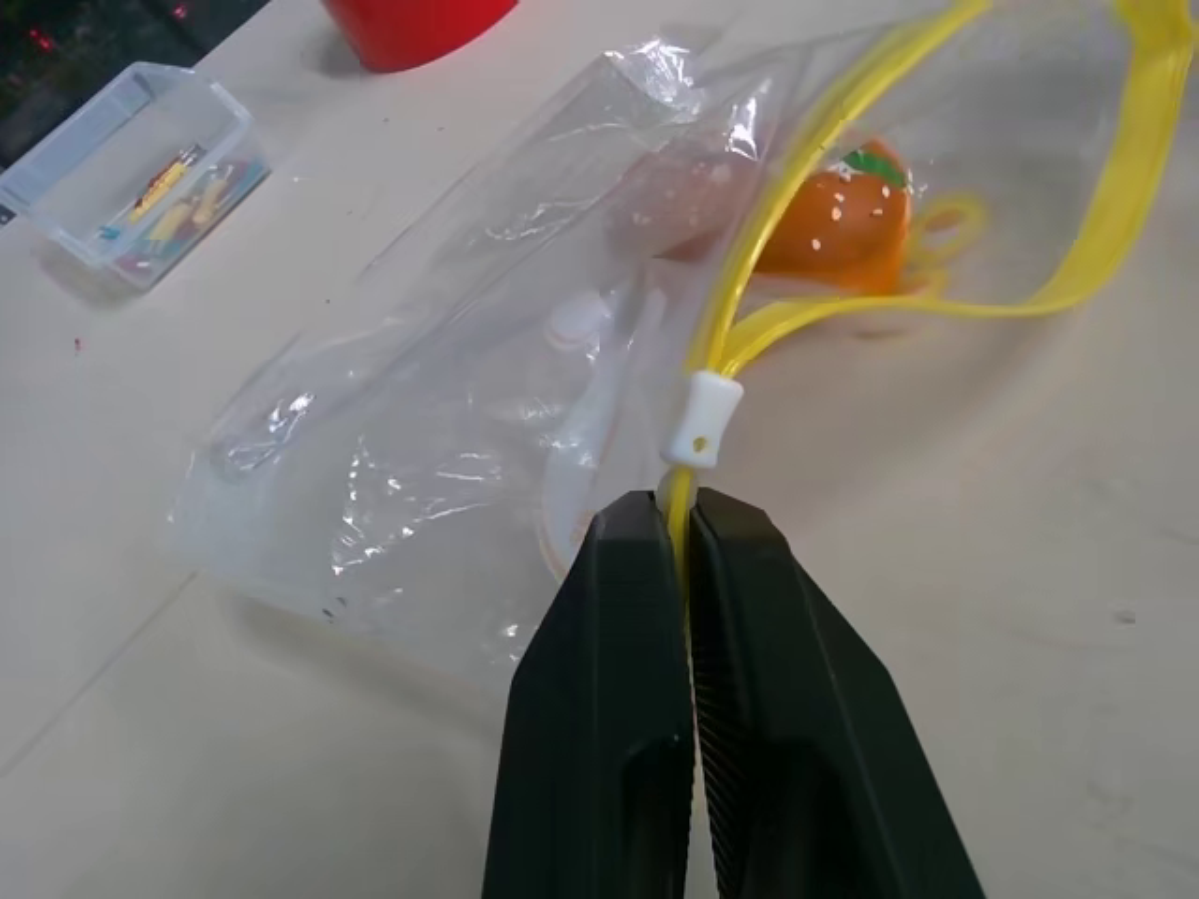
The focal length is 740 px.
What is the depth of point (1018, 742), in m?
0.114
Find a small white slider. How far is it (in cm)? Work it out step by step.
Pixel: (697, 414)
Endpoints: (688, 465), (720, 375)
Size in the image = √((720 − 688)² + (465 − 375)²) = 96 px
True size ≈ 1.1 cm
Distance from the camera = focal length × true size ÷ size in the image = 740 × 1.1 ÷ 96 = 8.5 cm
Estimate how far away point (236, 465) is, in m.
0.226
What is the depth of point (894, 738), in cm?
6.1
